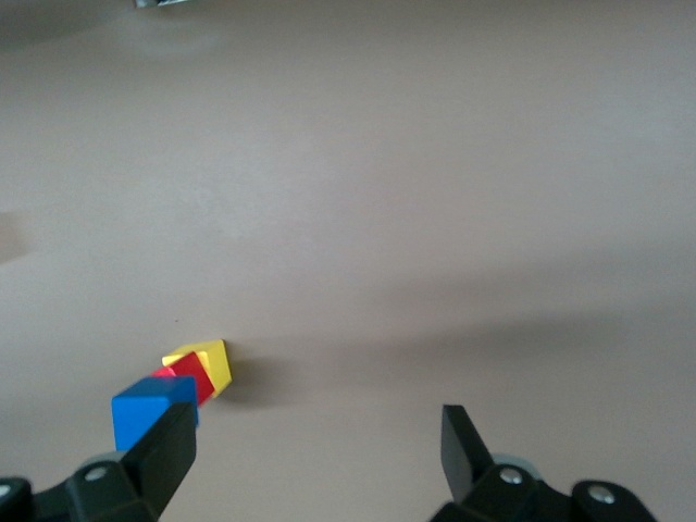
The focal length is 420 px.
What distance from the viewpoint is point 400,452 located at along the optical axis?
1.557 feet

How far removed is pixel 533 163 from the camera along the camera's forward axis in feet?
1.44

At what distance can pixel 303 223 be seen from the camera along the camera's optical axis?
46.0 cm

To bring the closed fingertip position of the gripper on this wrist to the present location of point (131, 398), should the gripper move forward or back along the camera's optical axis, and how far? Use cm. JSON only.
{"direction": "forward", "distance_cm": 17.5}

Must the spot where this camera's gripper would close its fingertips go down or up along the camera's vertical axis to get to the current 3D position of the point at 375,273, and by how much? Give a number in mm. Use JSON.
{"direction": "up", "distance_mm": 48}

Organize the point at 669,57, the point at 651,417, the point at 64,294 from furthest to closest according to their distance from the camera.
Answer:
the point at 64,294 > the point at 651,417 > the point at 669,57

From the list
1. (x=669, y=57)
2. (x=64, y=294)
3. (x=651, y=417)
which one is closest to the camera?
(x=669, y=57)

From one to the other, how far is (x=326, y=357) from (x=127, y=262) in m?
0.25

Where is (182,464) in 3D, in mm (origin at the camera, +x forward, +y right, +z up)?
(138, -56, -67)

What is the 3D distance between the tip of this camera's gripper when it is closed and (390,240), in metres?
0.31

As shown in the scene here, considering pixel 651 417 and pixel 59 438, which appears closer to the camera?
pixel 651 417

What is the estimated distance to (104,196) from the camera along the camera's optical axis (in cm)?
47.3

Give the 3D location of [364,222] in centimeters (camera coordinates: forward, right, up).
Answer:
(45.5, 1.5, 4.3)

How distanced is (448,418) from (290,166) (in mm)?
366

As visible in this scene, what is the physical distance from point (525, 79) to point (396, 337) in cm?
30.2

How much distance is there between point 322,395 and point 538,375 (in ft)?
0.79

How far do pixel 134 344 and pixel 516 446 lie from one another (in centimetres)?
44.9

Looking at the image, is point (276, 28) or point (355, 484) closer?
point (276, 28)

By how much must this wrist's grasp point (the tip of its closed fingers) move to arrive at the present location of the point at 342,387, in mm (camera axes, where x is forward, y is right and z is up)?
(309, 1, -81)

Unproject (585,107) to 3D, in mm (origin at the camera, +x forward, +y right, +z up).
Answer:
(429, 241, 160)

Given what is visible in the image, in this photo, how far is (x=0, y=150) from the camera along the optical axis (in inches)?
18.79

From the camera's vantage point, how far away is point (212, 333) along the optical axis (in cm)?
47.8

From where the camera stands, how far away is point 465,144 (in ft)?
1.45

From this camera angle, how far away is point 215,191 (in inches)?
18.25

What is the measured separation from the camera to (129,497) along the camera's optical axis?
10.2 cm

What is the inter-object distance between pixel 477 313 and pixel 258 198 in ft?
0.89
